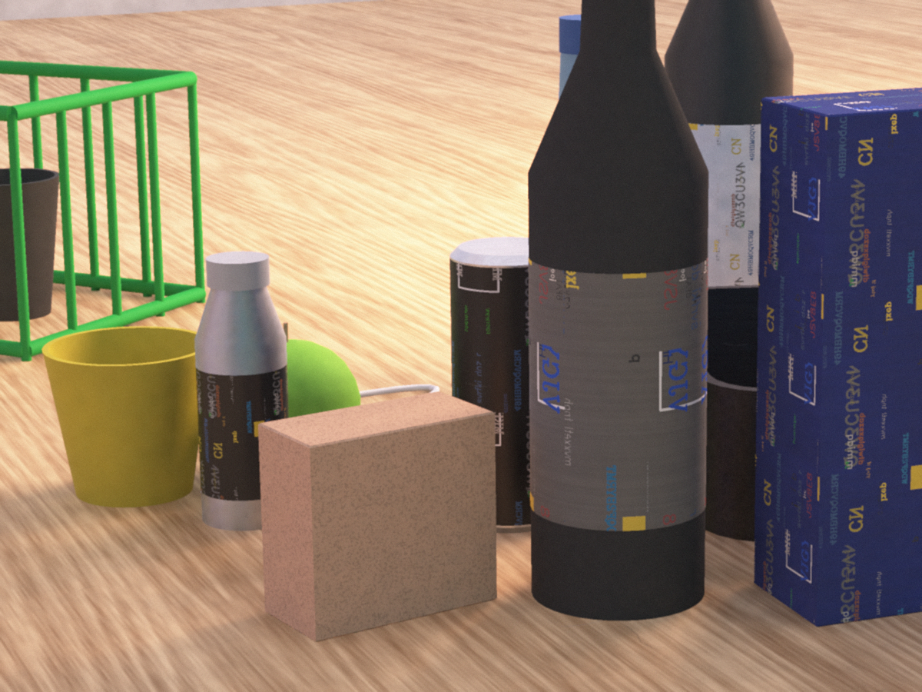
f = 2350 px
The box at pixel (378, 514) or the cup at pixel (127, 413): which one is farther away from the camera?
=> the cup
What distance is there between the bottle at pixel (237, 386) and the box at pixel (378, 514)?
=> 153mm
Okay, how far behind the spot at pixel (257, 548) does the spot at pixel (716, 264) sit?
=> 283mm
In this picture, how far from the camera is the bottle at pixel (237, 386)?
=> 1107mm
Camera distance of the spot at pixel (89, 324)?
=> 1509mm
